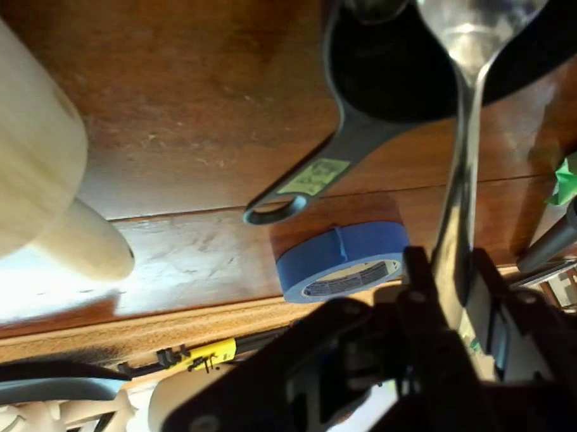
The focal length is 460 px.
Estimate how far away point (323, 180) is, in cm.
15.5
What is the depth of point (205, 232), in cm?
26.9
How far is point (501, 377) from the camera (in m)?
0.128
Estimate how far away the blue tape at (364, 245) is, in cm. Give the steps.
Physical span ≈ 10.0 cm
Edges: (279, 277), (408, 243)
Apparent span = √((408 − 279)² + (277 − 243)²) = 133 px
Depth = focal length × physical span / apparent span = 460 × 10.0 / 133 = 34.6 cm
